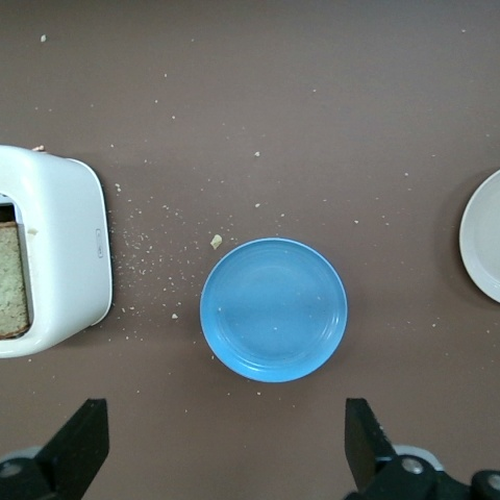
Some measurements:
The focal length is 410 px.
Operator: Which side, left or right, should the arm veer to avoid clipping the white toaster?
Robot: Right.
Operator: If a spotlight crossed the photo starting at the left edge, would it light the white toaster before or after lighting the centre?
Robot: Before.
